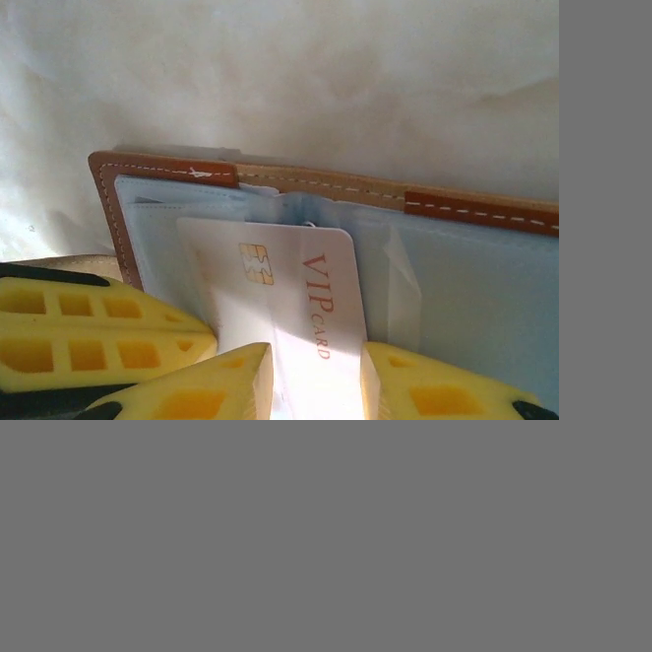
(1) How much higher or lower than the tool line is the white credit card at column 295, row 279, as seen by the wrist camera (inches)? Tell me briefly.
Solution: A correction of 0.7 inches up.
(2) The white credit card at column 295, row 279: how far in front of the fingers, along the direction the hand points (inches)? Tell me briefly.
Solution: About 0.4 inches along the axis.
